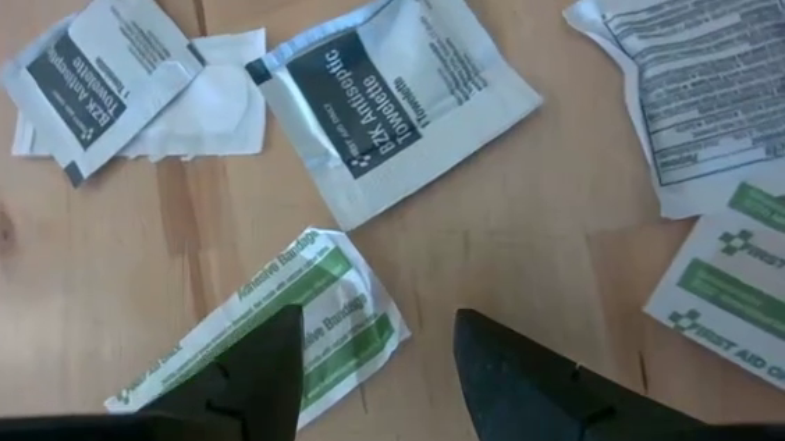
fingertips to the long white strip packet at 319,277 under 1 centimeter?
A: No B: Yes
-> A: No
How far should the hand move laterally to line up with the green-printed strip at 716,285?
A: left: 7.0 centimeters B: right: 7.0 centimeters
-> B: right: 7.0 centimeters
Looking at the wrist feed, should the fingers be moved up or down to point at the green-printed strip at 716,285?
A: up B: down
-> A: up
